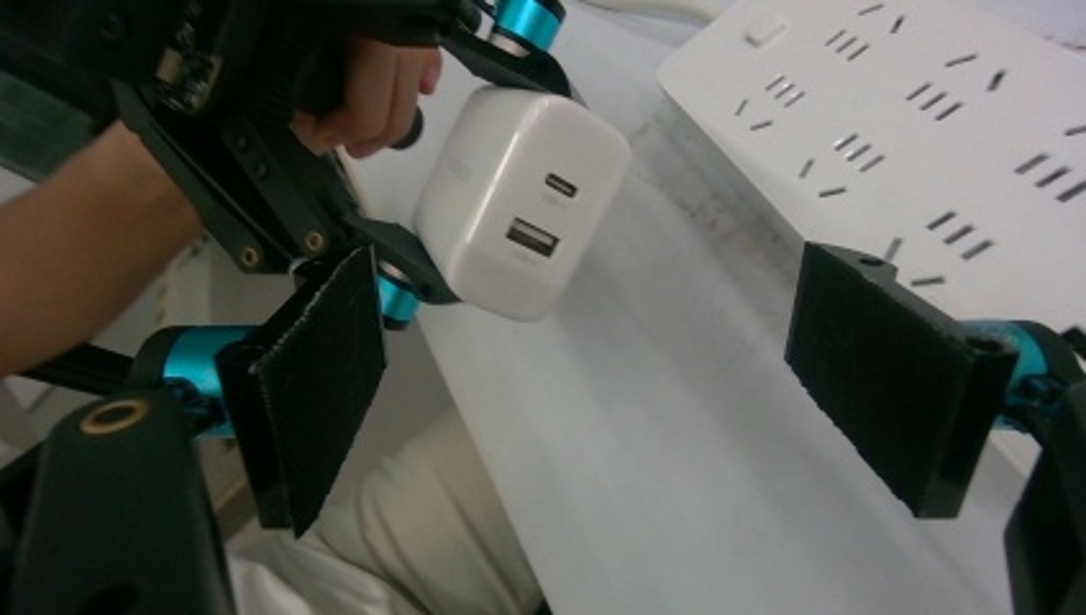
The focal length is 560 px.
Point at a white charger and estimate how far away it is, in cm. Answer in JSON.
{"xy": [534, 160], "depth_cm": 11.6}
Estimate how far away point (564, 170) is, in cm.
11.9
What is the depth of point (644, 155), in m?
0.27
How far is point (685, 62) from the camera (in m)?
0.24
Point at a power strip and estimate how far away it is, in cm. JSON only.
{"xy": [892, 108], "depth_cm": 18.0}
